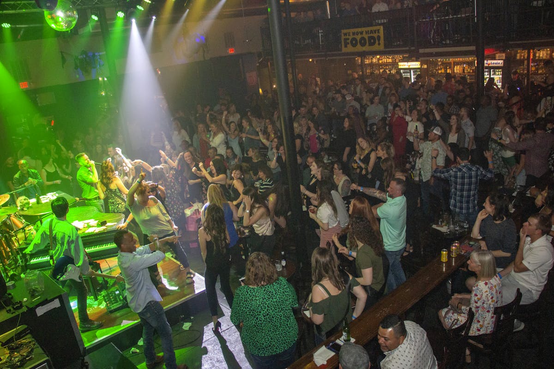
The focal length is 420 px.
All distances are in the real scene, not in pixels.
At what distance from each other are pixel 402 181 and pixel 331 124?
655 cm

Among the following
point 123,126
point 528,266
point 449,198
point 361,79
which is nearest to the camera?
point 528,266

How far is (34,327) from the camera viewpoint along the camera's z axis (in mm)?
3713

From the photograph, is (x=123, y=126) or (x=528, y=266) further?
(x=123, y=126)

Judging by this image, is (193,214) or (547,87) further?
(547,87)

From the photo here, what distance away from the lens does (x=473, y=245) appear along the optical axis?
4.61 meters

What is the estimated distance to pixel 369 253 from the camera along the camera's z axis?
12.9 feet

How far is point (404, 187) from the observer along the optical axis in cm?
458

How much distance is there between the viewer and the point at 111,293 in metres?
5.15

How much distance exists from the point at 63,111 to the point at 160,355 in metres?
10.7

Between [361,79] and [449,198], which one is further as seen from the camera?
[361,79]

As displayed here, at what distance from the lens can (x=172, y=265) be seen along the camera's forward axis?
592cm

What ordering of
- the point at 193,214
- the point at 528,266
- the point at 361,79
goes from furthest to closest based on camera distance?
1. the point at 361,79
2. the point at 193,214
3. the point at 528,266

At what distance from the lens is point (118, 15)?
9227mm

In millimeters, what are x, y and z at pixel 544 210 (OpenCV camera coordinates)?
(2769, 270, 4332)

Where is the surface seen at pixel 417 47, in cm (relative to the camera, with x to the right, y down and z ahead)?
(376, -367, 1125)

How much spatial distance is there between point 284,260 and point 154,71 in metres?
11.9

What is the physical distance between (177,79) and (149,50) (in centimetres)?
150

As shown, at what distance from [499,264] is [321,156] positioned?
14.0 ft

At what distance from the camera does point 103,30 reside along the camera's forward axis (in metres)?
9.47

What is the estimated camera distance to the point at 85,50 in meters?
12.6

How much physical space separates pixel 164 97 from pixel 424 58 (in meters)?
9.03

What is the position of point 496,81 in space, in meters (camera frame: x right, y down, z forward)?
(6.31, -2.97, 12.05)
